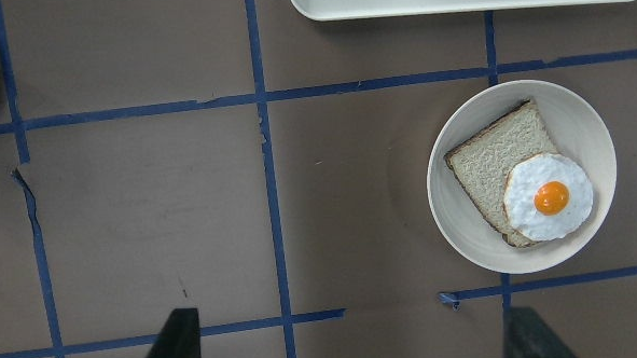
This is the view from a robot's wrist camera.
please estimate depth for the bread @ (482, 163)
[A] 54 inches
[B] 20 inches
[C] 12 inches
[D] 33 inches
B
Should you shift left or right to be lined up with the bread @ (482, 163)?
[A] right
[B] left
A
